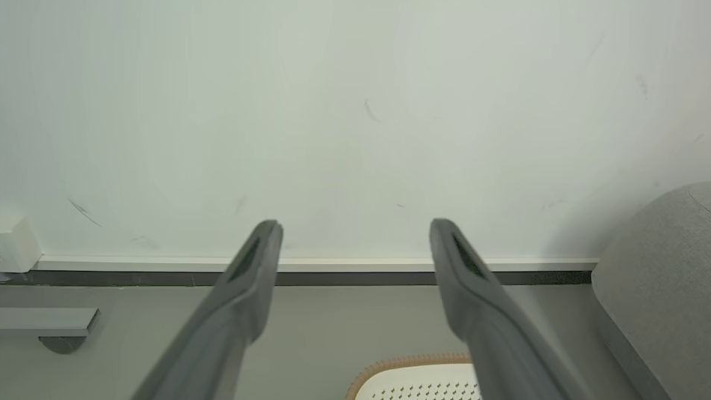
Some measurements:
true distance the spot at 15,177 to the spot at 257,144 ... 0.407 m
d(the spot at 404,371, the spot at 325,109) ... 0.384 m
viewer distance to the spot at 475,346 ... 0.077 m
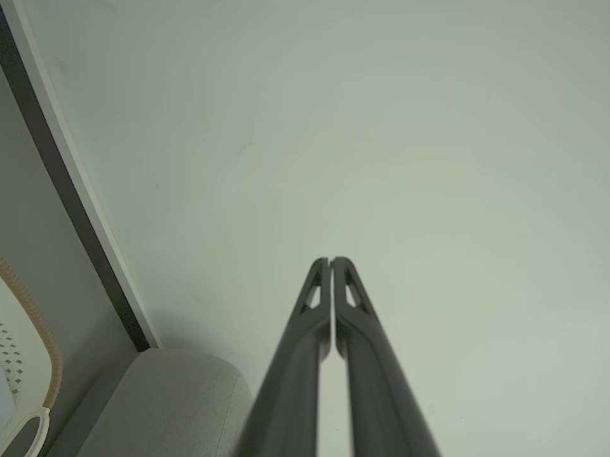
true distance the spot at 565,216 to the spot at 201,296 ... 0.793 m
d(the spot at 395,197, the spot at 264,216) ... 0.256 m
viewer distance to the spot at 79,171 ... 0.586 m
